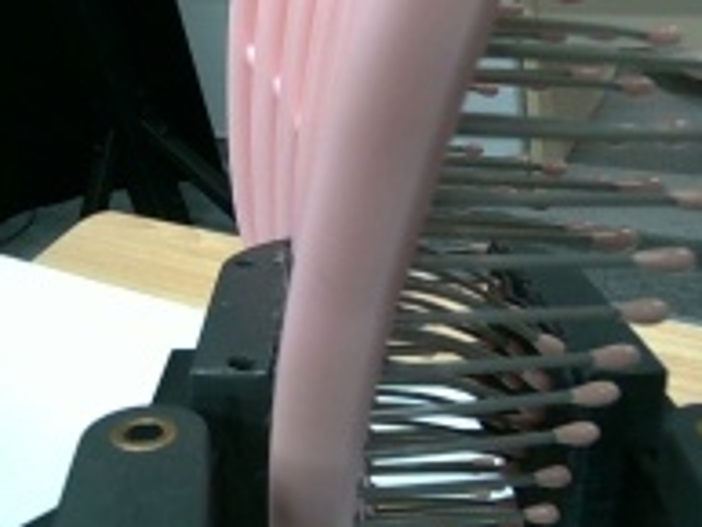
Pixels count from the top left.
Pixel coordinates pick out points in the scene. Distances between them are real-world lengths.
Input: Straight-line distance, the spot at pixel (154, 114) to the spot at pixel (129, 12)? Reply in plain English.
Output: approx 0.22 metres
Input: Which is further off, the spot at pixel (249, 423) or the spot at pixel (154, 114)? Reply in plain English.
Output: Looks like the spot at pixel (154, 114).
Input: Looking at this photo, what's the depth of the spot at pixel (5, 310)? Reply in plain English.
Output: 0.54 metres.
